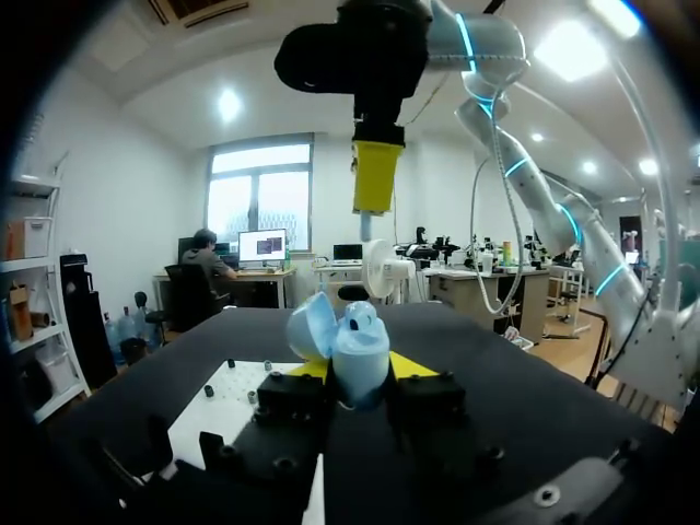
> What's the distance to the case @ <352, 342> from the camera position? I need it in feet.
That's 0.3 feet.
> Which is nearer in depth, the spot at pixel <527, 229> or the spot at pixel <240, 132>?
The spot at pixel <240, 132> sits closer.
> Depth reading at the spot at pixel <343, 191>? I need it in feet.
Somewhere near 9.0 feet.
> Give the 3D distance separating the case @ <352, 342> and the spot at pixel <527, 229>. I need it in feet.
Looks like 12.9 feet.
